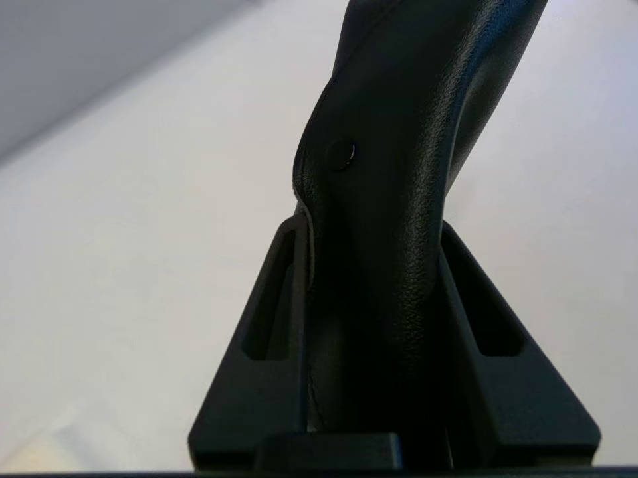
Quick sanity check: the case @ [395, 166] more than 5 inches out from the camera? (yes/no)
No
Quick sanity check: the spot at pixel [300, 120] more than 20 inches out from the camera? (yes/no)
No
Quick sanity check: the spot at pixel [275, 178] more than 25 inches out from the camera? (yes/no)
No
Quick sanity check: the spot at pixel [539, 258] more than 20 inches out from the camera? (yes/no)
No
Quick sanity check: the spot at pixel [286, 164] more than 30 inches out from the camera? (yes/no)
No
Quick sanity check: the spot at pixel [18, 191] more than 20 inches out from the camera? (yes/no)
No
